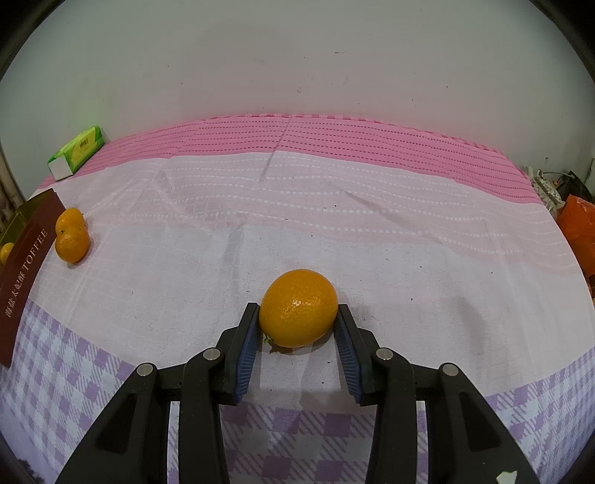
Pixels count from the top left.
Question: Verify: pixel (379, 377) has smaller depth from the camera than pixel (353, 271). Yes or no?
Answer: Yes.

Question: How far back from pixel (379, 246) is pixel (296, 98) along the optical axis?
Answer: Approximately 6.0 inches.

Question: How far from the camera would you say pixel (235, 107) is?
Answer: Approximately 12.7 inches.

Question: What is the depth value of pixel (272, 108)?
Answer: Approximately 12.7 inches.

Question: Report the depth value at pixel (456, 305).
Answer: Approximately 4.8 inches.

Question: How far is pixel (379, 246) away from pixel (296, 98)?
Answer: Approximately 11.5 inches.

